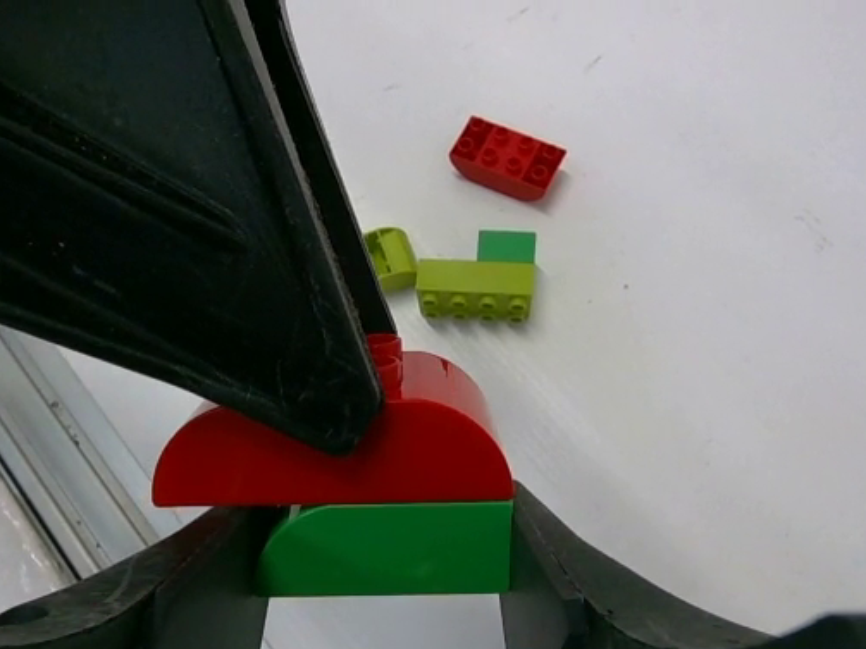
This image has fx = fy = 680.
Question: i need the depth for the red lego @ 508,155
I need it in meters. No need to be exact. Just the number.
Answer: 0.40

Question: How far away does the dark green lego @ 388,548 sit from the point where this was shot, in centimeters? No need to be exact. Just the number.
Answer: 12

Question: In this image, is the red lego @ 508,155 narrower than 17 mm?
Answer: No.

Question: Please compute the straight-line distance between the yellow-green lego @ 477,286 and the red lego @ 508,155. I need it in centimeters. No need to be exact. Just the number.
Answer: 9

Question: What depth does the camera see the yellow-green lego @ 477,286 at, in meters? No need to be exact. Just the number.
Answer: 0.37

